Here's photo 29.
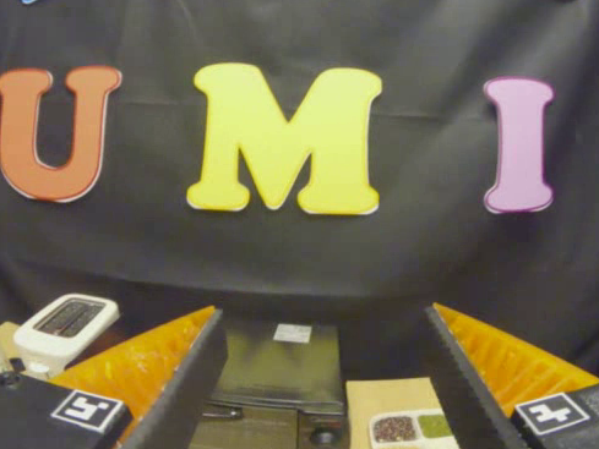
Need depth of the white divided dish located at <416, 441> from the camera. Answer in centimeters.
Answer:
Around 49.5 cm
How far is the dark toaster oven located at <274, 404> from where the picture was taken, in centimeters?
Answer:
Around 38.1 cm
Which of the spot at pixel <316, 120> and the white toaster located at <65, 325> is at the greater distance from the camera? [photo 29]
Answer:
The spot at pixel <316, 120>
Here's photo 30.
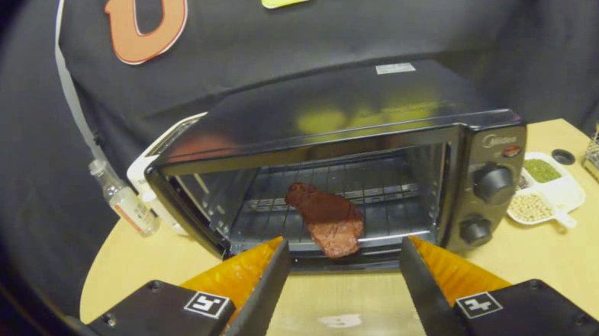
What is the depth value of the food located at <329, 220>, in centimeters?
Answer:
Around 25.4 cm
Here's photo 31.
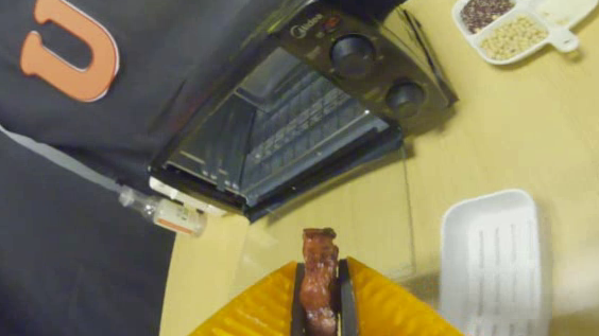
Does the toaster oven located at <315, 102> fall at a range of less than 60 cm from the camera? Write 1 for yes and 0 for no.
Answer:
1
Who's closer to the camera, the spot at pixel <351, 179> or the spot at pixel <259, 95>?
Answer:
The spot at pixel <351, 179>
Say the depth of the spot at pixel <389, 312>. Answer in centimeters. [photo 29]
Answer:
Around 73.4 cm
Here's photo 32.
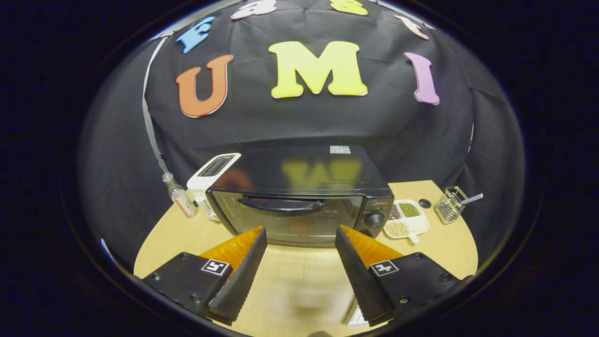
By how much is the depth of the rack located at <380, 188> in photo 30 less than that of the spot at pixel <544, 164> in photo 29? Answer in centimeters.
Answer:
35.8 cm
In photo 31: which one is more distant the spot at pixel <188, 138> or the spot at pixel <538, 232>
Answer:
The spot at pixel <188, 138>
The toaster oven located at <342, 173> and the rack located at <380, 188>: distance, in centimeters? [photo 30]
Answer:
Around 7.0 cm
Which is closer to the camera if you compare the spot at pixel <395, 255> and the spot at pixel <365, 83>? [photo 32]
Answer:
The spot at pixel <395, 255>
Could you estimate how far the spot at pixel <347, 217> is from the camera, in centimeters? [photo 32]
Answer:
Around 23.7 cm
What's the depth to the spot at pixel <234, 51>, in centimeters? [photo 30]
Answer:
Around 46.3 cm
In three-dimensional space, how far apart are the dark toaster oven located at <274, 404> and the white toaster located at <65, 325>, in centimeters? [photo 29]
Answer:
Around 39.3 cm
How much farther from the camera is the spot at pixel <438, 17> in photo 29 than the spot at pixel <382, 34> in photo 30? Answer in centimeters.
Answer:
22.8 cm
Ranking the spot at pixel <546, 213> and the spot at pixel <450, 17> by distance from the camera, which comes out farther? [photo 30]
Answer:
The spot at pixel <450, 17>
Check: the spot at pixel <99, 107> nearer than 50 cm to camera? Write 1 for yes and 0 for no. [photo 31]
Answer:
0
